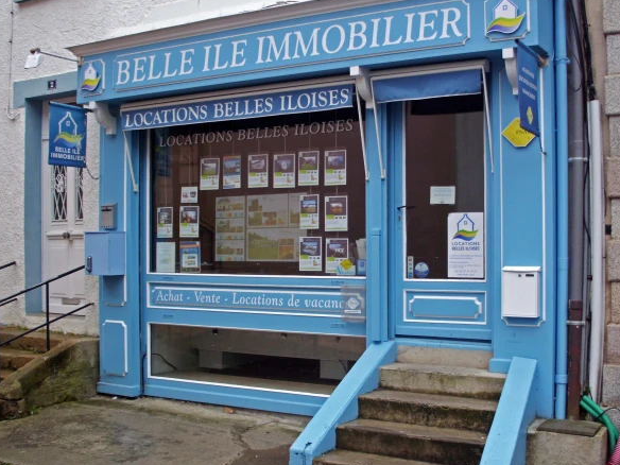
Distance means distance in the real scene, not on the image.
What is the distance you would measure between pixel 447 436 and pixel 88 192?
494 centimetres

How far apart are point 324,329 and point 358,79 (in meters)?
2.23

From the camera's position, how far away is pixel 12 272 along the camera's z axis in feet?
29.3

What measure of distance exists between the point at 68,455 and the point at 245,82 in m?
3.51

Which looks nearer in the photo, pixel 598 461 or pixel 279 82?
pixel 598 461

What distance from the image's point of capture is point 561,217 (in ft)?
18.7

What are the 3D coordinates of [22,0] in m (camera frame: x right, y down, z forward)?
(-3.32, -2.68, 8.94)

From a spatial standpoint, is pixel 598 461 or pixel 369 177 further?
pixel 369 177

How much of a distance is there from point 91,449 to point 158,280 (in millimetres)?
2045

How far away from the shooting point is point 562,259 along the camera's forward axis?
5.66m

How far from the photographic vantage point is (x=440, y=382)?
5915 mm

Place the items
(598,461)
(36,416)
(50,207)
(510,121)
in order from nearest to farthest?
(598,461), (510,121), (36,416), (50,207)

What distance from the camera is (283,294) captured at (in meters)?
7.09

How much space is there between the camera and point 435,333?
6314 mm

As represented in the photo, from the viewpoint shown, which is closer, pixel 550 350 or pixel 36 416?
pixel 550 350

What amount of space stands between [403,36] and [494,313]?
2320mm

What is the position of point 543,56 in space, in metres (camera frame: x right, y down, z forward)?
(1.79, -1.35, 5.80)

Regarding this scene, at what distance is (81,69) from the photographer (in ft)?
25.8

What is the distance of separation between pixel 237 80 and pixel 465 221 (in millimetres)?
2411

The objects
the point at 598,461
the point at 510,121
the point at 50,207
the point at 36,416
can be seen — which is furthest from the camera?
the point at 50,207

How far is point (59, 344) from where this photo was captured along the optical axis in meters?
7.91

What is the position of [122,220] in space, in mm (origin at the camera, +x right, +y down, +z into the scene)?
(-1932, -125, 7906)

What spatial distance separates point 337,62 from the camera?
6392 millimetres
